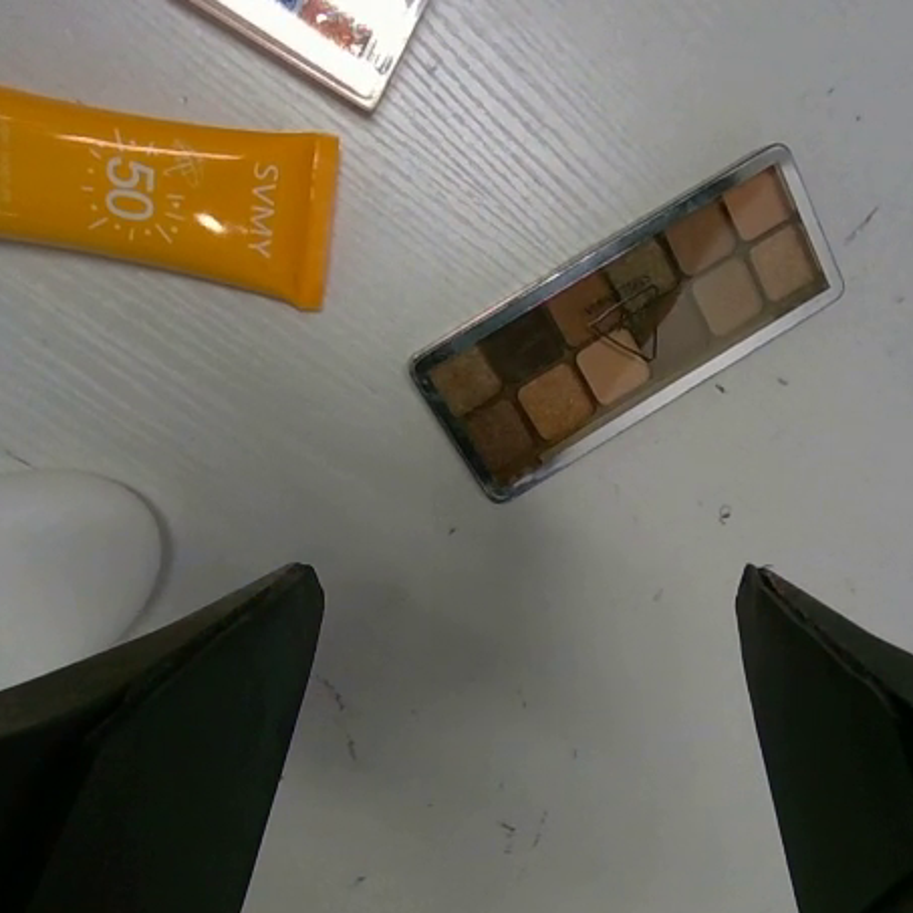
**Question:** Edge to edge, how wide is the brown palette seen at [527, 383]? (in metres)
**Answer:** A grasp on the brown palette seen at [527, 383] requires a jaw opening of about 0.048 m.

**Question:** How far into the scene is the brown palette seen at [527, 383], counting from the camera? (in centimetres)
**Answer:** The z-distance from the camera to the brown palette seen at [527, 383] is 23.9 cm.

